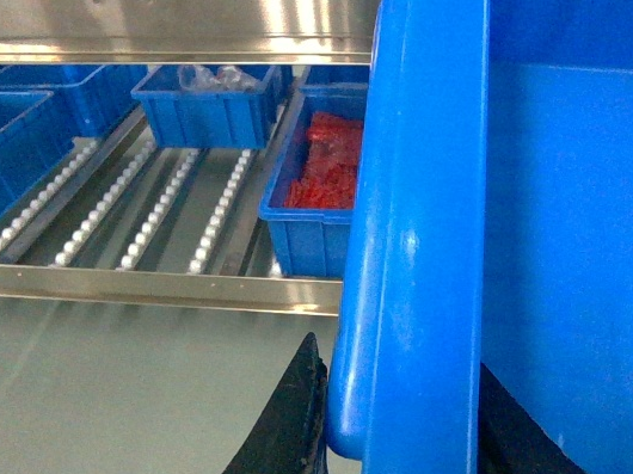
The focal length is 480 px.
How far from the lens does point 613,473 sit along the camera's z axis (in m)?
0.191

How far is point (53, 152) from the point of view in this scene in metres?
1.271

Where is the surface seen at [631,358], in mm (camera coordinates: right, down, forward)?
(147, 57, 215)

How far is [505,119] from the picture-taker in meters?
0.239

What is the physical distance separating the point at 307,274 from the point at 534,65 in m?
0.718

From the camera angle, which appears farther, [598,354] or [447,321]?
[598,354]

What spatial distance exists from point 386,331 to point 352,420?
0.014 m

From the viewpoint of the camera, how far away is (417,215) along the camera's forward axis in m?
0.075

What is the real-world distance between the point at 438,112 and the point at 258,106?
1169 millimetres

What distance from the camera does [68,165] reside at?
128.5 cm

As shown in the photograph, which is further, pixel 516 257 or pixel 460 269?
pixel 516 257

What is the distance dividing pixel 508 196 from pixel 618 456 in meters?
0.127

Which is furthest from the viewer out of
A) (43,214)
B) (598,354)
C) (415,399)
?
(43,214)

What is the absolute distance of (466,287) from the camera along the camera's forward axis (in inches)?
2.75

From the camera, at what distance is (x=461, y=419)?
0.214 ft

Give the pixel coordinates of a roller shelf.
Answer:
(173, 192)

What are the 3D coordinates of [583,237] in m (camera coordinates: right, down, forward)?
(0.139, 0.000, 0.242)

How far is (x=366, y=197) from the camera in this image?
8.0 centimetres
